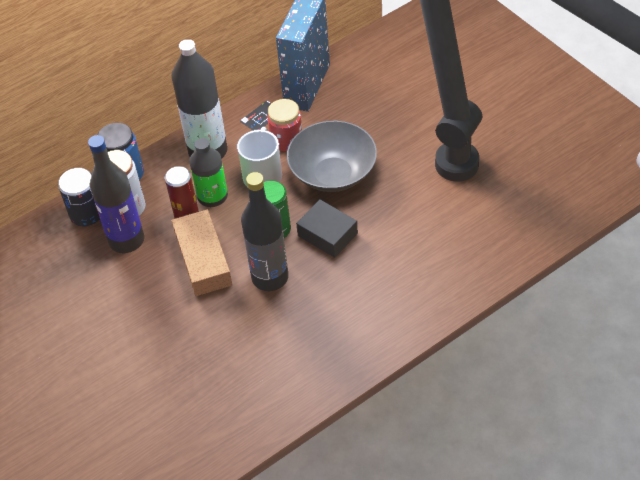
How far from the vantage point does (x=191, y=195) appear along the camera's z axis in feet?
7.813

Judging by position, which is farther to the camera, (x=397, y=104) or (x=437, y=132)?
(x=397, y=104)

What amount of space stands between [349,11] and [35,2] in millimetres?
993

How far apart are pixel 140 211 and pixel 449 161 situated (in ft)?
2.170

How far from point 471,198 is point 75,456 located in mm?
959

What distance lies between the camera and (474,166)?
2456mm

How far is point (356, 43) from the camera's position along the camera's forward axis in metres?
2.755

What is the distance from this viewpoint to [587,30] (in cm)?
380.0

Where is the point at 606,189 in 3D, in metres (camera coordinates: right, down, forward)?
(0.601, -0.106, 2.438)

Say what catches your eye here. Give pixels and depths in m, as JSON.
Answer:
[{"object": "jar", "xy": [284, 121], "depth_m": 2.478}]

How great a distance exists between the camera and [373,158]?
246.0cm

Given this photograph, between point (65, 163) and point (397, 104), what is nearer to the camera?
point (397, 104)

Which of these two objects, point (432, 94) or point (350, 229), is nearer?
point (350, 229)

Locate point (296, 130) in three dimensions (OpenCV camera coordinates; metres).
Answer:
(-0.051, -0.236, 2.511)

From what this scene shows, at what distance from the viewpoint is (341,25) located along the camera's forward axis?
3.279m

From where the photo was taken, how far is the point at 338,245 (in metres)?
2.353

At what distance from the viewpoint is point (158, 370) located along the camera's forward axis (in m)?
2.228

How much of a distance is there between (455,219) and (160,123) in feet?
3.297
